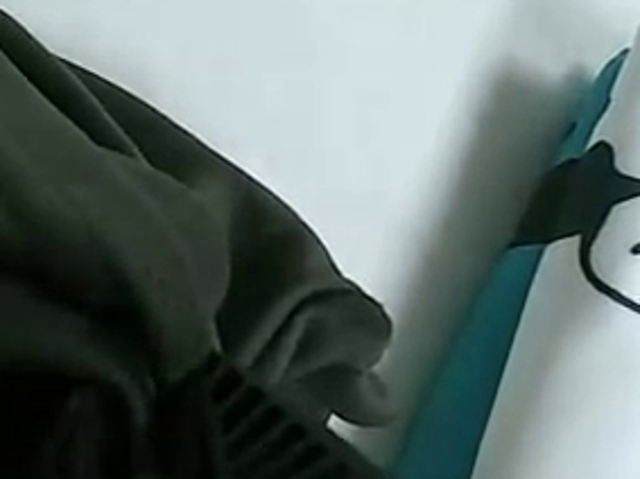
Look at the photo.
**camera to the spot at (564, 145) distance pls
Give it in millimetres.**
The spot at (564, 145) sits about 244 mm away.

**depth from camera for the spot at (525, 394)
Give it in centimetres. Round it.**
That's 21 cm.

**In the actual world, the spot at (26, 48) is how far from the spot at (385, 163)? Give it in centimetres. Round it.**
9 cm or so.

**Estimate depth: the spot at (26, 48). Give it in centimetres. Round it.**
I'd say 19 cm.

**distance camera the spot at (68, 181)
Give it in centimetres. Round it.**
It's roughly 14 cm from the lens.

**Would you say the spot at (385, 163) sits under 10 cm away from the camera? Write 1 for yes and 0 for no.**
0

